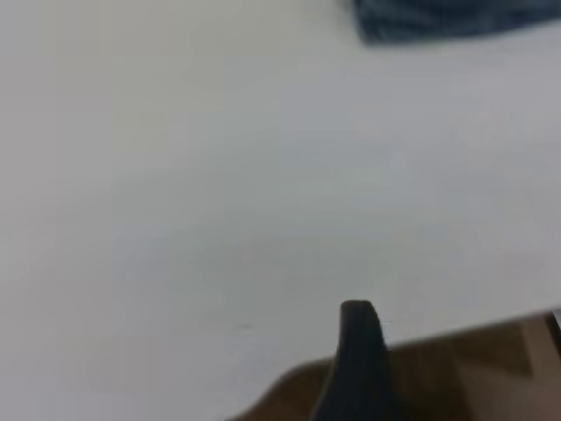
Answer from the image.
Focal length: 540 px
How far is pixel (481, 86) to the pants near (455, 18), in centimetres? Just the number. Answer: 6.7
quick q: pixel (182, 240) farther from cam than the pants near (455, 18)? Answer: No
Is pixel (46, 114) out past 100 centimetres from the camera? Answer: No
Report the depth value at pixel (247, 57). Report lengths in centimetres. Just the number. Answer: 47.0
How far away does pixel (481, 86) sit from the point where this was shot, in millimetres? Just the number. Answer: 435
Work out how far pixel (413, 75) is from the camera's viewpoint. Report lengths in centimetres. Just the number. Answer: 44.5
